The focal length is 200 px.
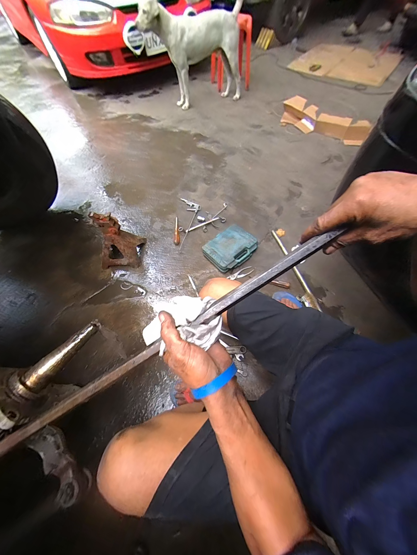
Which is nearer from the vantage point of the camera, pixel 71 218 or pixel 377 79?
pixel 71 218

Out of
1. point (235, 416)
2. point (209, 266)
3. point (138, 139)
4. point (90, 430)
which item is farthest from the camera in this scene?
point (138, 139)

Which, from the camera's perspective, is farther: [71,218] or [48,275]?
[71,218]

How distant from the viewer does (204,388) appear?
0.818ft

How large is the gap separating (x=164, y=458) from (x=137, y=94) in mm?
2497

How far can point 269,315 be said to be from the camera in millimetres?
493

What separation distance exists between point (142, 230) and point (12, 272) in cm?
66.8

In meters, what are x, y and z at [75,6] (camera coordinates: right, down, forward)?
(-0.930, -1.896, 1.408)

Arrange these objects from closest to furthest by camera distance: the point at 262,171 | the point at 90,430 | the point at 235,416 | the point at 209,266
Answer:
the point at 235,416 < the point at 90,430 < the point at 209,266 < the point at 262,171

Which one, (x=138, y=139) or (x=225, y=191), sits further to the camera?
(x=138, y=139)

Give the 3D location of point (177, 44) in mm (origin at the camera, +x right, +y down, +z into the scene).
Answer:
(-209, -1587, 1374)

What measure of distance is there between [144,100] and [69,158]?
861 millimetres

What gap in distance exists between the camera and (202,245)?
1050 millimetres

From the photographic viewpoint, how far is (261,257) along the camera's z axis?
3.237ft

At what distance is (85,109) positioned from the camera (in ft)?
5.937

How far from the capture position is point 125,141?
1.495 metres

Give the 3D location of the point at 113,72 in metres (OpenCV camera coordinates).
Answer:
(-0.804, -1.744, 1.715)

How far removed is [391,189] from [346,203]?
0.134ft

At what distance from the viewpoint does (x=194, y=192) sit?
124.9cm

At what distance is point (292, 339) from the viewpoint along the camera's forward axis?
469mm

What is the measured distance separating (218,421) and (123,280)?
2.766 feet

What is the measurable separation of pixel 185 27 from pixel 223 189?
1082mm

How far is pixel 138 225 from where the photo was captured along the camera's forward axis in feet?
3.709
